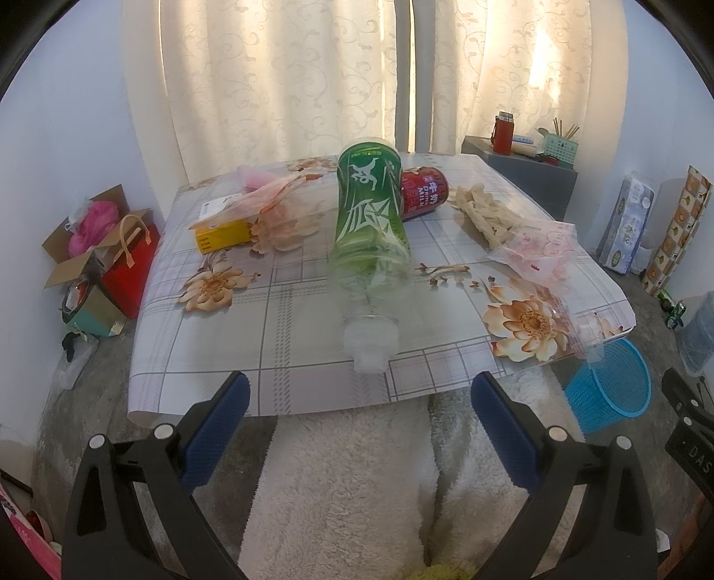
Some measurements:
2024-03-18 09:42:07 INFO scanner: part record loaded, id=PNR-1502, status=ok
Work out how far the green-labelled plastic bottle at x=371, y=232 is from the camera's viewpoint. Measure in cm. Roughly is fine. Tell me briefly. -> That's 20 centimetres.
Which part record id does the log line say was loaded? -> The log line says the record loaded was PNR-1502.
Estimate the true distance between the red bag at x=130, y=268 and the red milk can at x=424, y=192. Measure in cm. Roughly is fine. Tell me briefly. -> Straight line: 107 centimetres.
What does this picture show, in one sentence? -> A wide-angle view from a gripper shows a table with a flower-patterned cover holding a bottle, a can and some plastic bags, in front of a curtained window.
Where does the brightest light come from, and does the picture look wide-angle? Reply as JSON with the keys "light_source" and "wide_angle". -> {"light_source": "window behind the curtains", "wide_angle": true}
